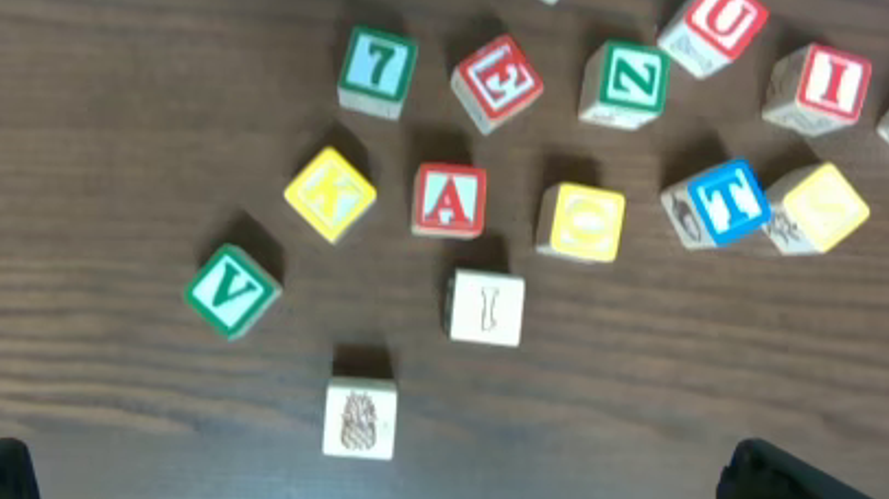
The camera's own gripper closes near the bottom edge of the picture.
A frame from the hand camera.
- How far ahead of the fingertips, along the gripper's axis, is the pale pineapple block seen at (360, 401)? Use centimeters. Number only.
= 17.1
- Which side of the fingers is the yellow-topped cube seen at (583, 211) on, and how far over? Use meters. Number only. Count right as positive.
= 0.093
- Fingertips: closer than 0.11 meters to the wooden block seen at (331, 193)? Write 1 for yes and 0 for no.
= 0
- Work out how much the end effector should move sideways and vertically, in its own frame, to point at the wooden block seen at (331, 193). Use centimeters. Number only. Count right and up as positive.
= (-1.8, -5.1)
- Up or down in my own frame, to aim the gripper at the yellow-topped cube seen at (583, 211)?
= down
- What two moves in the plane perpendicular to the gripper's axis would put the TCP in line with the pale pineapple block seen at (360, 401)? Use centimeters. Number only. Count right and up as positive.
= (-0.5, -12.8)
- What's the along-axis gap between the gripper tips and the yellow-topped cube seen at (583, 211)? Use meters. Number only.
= 0.215
